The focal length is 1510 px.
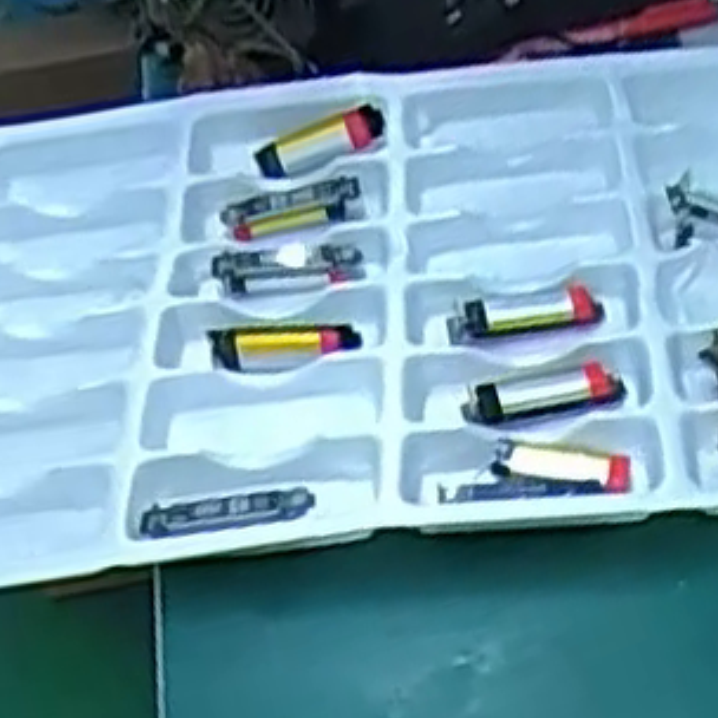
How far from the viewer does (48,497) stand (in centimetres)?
64.9

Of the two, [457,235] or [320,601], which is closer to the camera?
[320,601]

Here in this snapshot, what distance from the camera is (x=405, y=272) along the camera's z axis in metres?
0.71

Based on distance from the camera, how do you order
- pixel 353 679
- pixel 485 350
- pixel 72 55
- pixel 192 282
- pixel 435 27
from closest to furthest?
pixel 353 679
pixel 485 350
pixel 192 282
pixel 435 27
pixel 72 55

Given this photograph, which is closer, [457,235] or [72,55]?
[457,235]

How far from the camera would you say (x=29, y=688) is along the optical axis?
0.60 meters

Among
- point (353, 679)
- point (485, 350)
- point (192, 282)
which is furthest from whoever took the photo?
point (192, 282)

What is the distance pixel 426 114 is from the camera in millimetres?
809

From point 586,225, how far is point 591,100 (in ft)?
0.32

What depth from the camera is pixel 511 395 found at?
2.096 ft

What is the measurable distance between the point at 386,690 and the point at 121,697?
4.59 inches

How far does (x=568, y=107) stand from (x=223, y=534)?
0.33 metres

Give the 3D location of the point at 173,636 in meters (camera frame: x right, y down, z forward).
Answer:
(-0.071, 0.105, 0.570)

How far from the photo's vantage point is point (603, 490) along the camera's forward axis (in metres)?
0.59

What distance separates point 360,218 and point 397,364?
124 millimetres

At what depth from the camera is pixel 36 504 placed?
0.65m

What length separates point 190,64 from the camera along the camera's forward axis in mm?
865

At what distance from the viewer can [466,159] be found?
785 mm

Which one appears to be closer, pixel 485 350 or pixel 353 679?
pixel 353 679

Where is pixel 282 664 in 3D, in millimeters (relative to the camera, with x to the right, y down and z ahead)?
(-29, 113, 553)

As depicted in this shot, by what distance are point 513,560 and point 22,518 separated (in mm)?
216

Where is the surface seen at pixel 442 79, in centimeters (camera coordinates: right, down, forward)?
(4.5, -14.7, 81.9)

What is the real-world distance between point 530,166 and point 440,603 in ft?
0.95
